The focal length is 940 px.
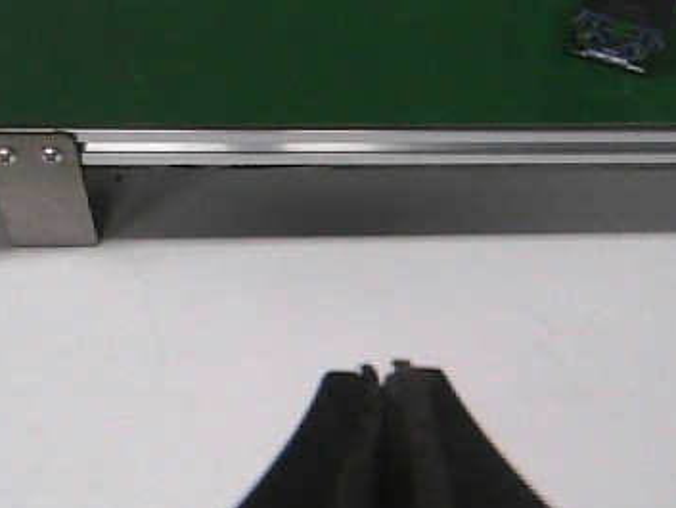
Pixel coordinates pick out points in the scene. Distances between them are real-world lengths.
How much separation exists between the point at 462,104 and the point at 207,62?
0.099 m

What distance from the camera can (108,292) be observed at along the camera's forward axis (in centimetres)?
38.0

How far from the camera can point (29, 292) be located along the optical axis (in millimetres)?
377

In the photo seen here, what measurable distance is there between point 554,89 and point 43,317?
21.7 centimetres

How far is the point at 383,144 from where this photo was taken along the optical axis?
13.77 inches

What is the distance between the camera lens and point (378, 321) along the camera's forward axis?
0.380 m

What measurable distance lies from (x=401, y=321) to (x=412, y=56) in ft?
0.348

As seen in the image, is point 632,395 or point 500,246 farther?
point 500,246

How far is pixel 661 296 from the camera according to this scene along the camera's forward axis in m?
0.395

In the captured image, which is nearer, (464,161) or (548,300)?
(464,161)

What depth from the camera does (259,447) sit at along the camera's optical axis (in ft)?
1.140

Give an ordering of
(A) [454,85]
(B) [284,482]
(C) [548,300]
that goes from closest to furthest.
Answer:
1. (B) [284,482]
2. (A) [454,85]
3. (C) [548,300]

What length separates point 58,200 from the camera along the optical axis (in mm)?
363

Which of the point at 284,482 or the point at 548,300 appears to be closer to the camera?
the point at 284,482

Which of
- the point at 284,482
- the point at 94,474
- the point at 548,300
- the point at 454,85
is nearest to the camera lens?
the point at 284,482

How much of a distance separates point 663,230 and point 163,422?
0.756 ft

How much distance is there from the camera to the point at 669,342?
38.3cm

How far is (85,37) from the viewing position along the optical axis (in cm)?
36.2

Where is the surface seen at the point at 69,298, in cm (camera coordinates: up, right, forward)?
(-1.7, -10.5, 37.7)

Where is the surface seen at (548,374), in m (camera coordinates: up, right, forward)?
(-0.048, 0.084, 0.371)

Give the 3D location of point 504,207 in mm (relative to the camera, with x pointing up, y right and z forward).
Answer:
(21, 75, 417)

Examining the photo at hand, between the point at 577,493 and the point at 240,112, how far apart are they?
186 millimetres

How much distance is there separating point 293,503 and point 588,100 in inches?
11.90
